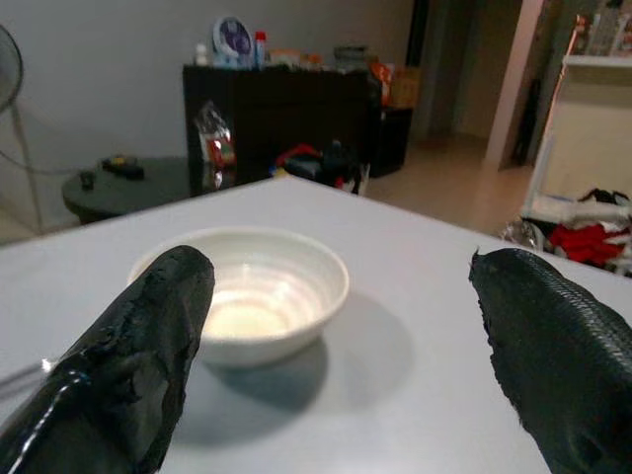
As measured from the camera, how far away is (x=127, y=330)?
0.063 metres

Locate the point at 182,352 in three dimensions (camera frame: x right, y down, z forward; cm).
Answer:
(-2.7, 2.4, 8.1)

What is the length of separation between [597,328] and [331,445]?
228mm

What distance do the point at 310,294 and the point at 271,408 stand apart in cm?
9.4

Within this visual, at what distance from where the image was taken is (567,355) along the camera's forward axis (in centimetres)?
6.7

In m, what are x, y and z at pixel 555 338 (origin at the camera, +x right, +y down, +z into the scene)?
(0.042, 0.018, 0.070)

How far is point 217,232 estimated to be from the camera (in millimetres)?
355

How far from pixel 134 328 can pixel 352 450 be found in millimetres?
231

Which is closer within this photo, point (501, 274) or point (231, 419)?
point (501, 274)

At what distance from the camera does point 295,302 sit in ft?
1.100

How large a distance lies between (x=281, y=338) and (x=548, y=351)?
204 millimetres

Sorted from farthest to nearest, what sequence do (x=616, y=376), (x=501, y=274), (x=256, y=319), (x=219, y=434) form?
(x=256, y=319) → (x=219, y=434) → (x=501, y=274) → (x=616, y=376)

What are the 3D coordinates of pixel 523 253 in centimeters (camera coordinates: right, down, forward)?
(4.6, 0.4, 8.9)

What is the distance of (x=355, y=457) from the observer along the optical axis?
25.0 cm

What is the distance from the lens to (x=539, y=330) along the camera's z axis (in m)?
0.074

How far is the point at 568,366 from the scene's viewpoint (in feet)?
0.219

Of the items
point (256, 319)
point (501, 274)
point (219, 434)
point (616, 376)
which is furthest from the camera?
point (256, 319)

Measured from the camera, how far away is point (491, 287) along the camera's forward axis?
0.301ft

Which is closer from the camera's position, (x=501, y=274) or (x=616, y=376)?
(x=616, y=376)

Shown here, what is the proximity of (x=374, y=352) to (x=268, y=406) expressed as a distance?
103mm

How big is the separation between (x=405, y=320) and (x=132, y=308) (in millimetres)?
338

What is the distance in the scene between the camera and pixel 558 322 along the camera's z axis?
0.070 meters

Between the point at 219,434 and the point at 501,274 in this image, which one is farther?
the point at 219,434
